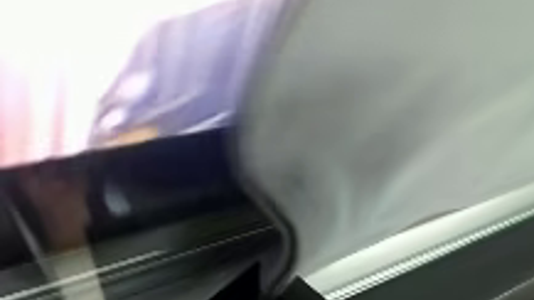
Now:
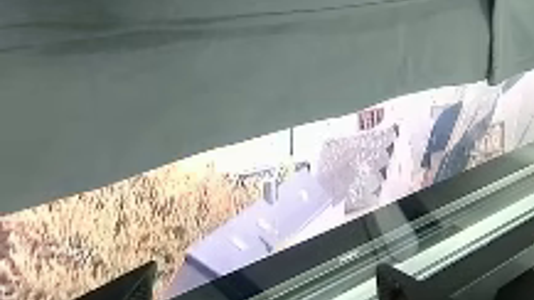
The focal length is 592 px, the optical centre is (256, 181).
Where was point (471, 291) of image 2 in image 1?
out of view
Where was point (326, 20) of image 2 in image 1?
out of view
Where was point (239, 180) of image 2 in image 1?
out of view
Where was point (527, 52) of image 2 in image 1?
out of view
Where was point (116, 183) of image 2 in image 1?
out of view
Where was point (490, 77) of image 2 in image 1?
out of view
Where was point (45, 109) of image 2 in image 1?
out of view
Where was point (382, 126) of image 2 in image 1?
out of view
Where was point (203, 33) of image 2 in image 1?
out of view
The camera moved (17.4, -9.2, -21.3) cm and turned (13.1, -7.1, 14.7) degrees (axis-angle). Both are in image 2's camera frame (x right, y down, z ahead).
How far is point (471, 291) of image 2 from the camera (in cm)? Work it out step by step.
Same point in image 1: out of view, so can't triangulate
Estimated depth: about 67.9 cm
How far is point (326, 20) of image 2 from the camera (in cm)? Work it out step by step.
Same point in image 1: out of view, so can't triangulate
Estimated depth: about 37.6 cm
